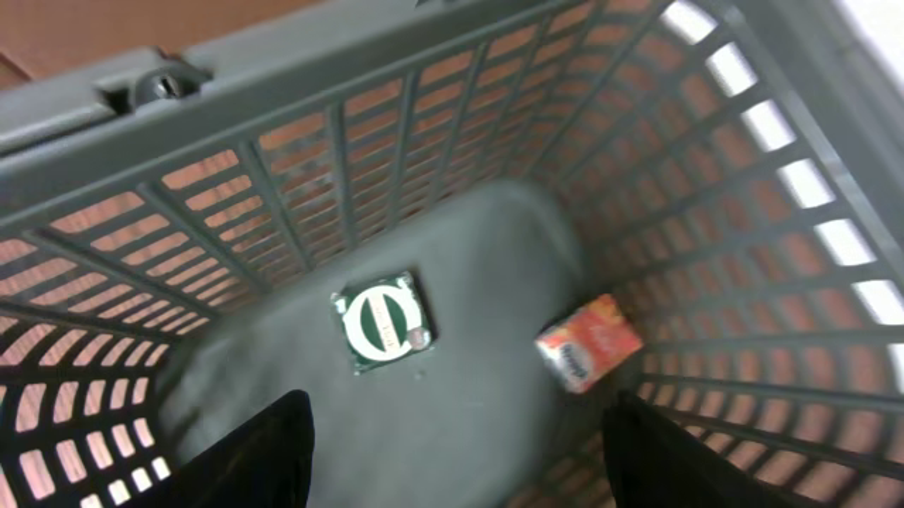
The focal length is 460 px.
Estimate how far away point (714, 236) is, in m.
0.292
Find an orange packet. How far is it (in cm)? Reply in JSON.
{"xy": [591, 343], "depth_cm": 37.2}
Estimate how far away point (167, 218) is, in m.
0.187
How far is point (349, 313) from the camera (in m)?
0.348
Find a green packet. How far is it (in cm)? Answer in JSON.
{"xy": [377, 308], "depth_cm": 35.0}
